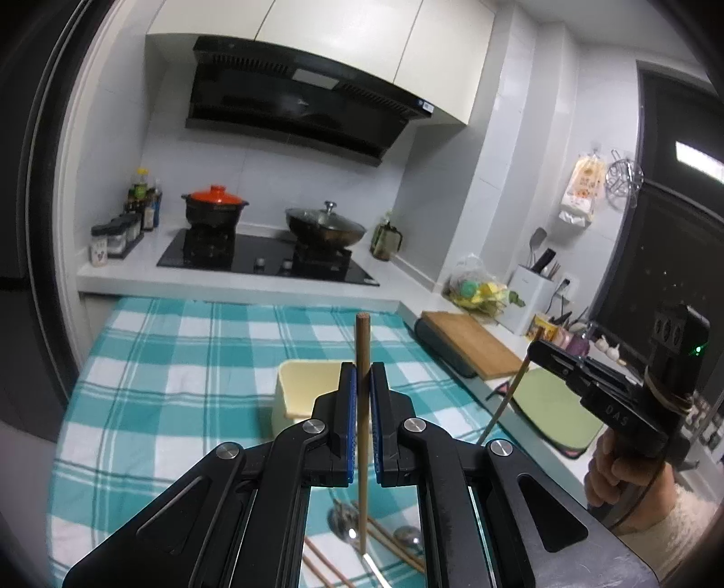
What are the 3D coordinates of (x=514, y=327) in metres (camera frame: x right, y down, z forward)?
(0.599, 0.108, 0.959)

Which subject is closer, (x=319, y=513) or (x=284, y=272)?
(x=319, y=513)

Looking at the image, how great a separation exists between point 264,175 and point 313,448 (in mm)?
1232

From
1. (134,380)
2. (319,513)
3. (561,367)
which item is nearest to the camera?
(561,367)

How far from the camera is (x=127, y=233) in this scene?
0.644 m

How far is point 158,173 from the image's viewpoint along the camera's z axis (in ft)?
2.830

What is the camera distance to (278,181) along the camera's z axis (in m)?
1.119

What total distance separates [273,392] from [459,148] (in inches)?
43.54

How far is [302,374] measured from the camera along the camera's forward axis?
1.327 feet

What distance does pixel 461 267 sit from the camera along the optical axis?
1.065 meters

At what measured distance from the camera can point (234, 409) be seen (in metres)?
0.414

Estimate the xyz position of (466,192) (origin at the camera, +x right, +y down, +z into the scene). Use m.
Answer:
(0.410, -0.411, 0.960)

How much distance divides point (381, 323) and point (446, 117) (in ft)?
2.883

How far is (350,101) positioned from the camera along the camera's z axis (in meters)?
0.880

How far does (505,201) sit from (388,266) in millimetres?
607

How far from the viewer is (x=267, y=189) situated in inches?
43.96

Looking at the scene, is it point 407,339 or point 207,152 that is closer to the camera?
point 407,339

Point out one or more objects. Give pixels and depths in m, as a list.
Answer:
- wooden chopstick (362, 334): 0.138 m
- cream utensil bin (297, 388): 0.364 m
